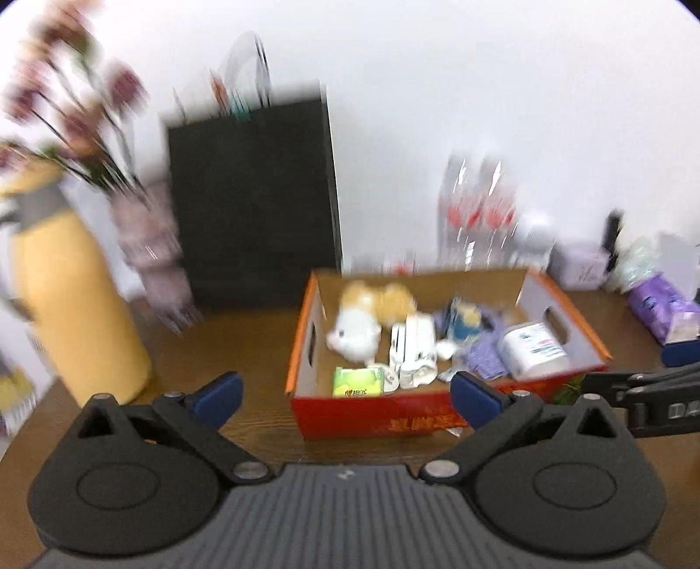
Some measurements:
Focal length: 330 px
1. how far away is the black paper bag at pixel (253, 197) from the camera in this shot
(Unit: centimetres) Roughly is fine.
Estimated at 43cm.
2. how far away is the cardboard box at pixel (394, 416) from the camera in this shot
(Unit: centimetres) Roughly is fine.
Estimated at 28cm.
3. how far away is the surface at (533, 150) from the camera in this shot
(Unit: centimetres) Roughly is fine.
Estimated at 47cm.
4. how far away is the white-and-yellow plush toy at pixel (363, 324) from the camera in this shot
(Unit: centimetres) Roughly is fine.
Estimated at 39cm.
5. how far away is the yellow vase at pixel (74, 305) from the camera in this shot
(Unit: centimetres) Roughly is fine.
Estimated at 27cm.
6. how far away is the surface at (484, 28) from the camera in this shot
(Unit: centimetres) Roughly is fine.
Estimated at 37cm.
